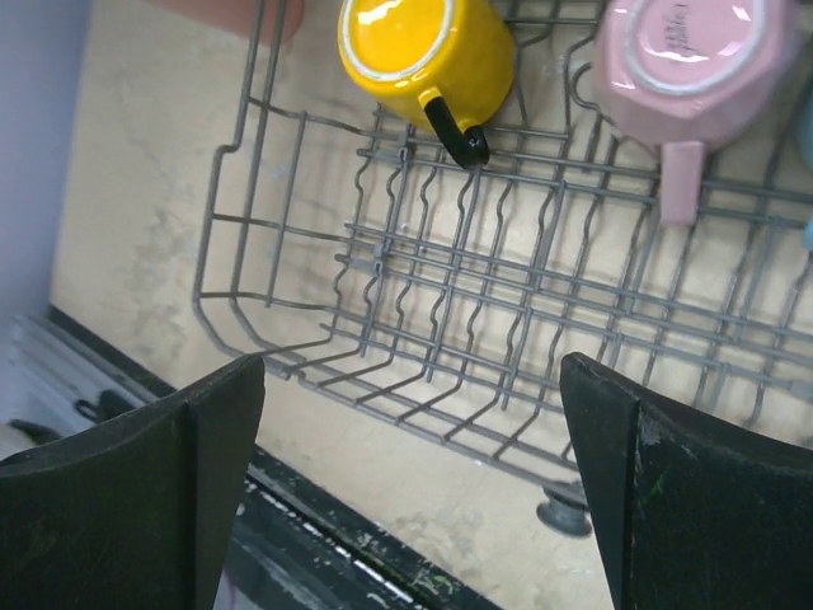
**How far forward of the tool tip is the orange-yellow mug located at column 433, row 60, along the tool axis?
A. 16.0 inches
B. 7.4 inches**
B. 7.4 inches

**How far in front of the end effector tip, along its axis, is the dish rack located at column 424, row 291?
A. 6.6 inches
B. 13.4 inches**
A. 6.6 inches

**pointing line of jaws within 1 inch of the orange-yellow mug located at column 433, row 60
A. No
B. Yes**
B. Yes

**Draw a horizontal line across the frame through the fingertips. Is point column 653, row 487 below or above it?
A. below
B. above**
A. below

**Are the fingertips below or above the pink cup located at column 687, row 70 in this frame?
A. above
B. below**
B. below

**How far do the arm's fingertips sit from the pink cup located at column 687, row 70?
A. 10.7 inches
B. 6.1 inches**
B. 6.1 inches

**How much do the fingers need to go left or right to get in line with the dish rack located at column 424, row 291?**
Right: 0.3 inches.

